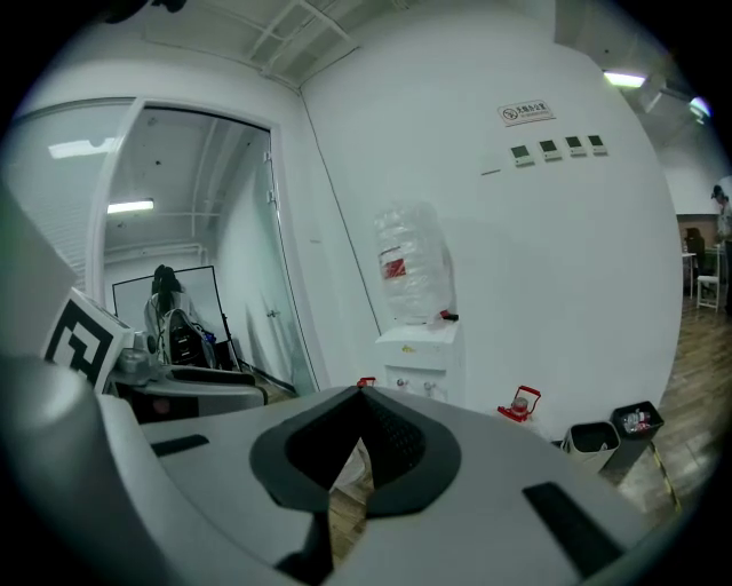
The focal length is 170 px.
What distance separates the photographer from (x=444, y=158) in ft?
1.99

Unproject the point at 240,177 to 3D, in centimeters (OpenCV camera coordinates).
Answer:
(-154.4, -146.0, 161.6)

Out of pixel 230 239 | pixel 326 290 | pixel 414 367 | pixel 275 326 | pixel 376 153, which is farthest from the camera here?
pixel 230 239

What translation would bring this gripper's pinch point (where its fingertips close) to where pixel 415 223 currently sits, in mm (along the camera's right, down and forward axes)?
(172, -292, 429)

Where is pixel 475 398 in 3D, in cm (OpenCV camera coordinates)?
(54.8, 51.5, 70.6)

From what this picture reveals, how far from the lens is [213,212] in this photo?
230.0 cm

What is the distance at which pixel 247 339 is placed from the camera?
2233 mm

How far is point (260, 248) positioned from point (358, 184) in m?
1.16

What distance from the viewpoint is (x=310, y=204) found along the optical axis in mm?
1014

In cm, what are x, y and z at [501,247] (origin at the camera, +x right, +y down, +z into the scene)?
(53.8, -19.1, 56.9)

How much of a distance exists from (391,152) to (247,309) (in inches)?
88.23

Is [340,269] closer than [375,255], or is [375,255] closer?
[375,255]

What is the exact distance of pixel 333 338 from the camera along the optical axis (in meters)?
1.06

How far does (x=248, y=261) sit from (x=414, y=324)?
74.39 inches

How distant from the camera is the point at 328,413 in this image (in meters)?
0.07

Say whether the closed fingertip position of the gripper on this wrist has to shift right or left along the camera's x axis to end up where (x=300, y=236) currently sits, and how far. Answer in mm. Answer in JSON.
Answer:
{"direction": "left", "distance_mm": 377}

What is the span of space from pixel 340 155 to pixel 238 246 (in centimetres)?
174.6

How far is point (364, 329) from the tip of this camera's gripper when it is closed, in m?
0.92

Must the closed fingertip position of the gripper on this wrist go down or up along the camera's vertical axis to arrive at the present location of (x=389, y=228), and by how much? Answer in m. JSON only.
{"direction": "up", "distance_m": 0.291}

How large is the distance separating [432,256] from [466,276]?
23.9cm

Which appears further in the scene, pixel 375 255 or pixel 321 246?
pixel 321 246

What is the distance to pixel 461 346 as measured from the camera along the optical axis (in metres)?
0.65

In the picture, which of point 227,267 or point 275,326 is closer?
point 275,326

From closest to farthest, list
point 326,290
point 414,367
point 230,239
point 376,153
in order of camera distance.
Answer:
point 414,367, point 376,153, point 326,290, point 230,239

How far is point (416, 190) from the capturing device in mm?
709

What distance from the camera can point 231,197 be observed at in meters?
1.85

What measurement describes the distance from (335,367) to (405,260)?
815mm
